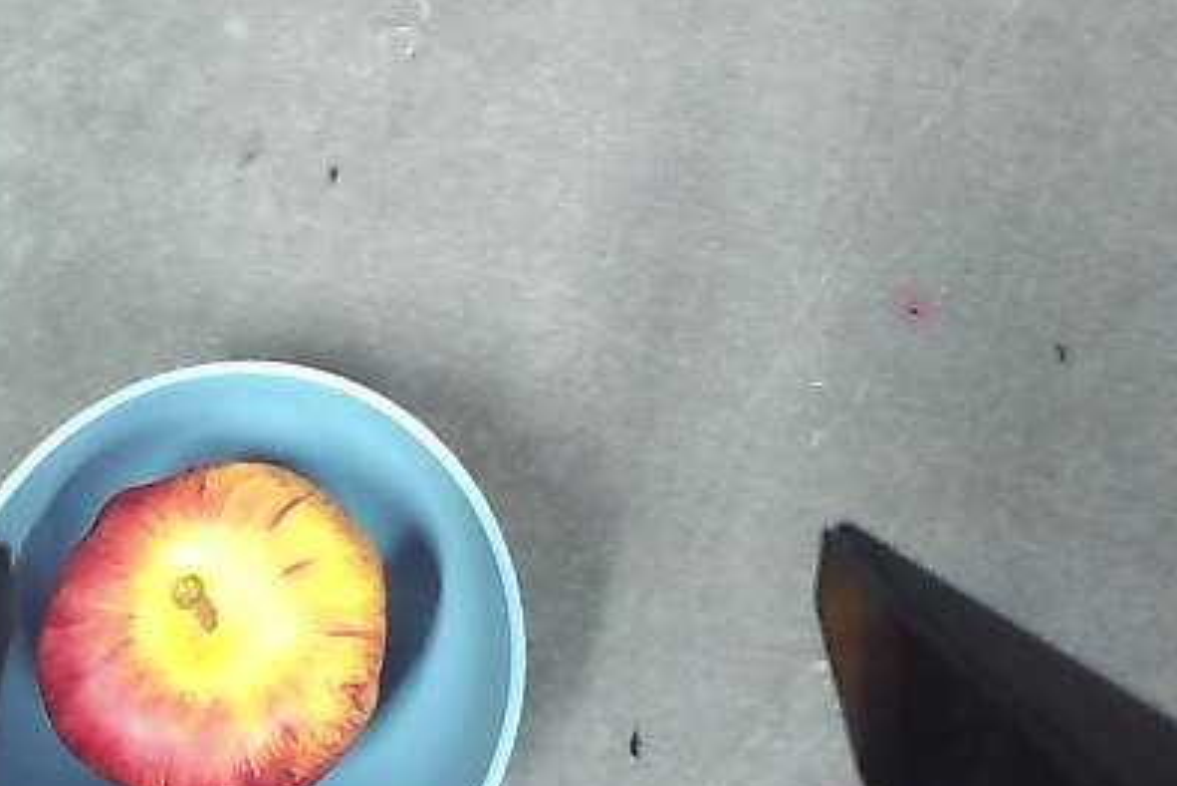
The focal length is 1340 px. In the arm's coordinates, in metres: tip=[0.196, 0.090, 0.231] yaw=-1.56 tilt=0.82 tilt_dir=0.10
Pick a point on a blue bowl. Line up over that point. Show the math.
Blue bowl: pixel (467, 718)
Going straight down, the gripper lands at: (489, 743)
Offset right in the image ≈ -0.005 m
Offset up in the image ≈ 0.006 m
Image right, in the arm's axes = (cos(yaw), sin(yaw)) = (cos(-1.56), sin(-1.56)) = (0.011, -1.000)
Image up, in the arm's axes = (-sin(yaw), cos(yaw)) = (1.000, 0.011)
Move = offset right * image right + offset up * image up = -0.005 * (0.011, -1.000) + 0.006 * (1.000, 0.011) = (0.006, 0.005) m
Goal = tip + move = (0.196, 0.090) + (0.006, 0.005) = (0.202, 0.095) m
Length of the move = sqrt(0.006^2 + 0.005^2) = 0.008 m
Lined up before moving (within 0.02 m)? 0.008 < 0.02, so yes
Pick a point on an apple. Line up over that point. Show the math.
Apple: pixel (216, 635)
Going straight down, the gripper lands at: (489, 743)
Offset right in the image ≈ -0.053 m
Offset up in the image ≈ 0.019 m
Image right, in the arm's axes = (cos(yaw), sin(yaw)) = (cos(-1.56), sin(-1.56)) = (0.011, -1.000)
Image up, in the arm's axes = (-sin(yaw), cos(yaw)) = (1.000, 0.011)
Move = offset right * image right + offset up * image up = -0.053 * (0.011, -1.000) + 0.019 * (1.000, 0.011) = (0.018, 0.053) m
Goal = tip + move = (0.196, 0.090) + (0.018, 0.053) = (0.214, 0.143) m
Length of the move = sqrt(0.018^2 + 0.053^2) = 0.056 m
Lined up before moving (within 0.02 m)? 0.056 >= 0.02, so no
